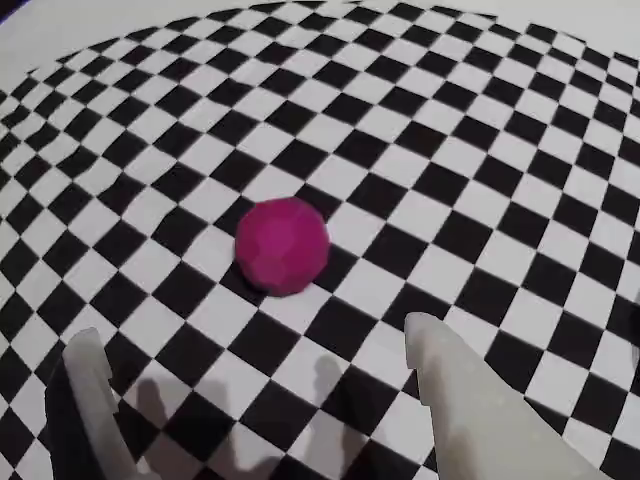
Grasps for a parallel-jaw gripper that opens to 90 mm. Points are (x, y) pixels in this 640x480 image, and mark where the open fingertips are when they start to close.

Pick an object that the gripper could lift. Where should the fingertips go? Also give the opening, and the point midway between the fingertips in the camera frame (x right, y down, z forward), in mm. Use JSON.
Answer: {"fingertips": [[212, 277], [359, 252]], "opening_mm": 56, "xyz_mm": [-27, 11, 202]}

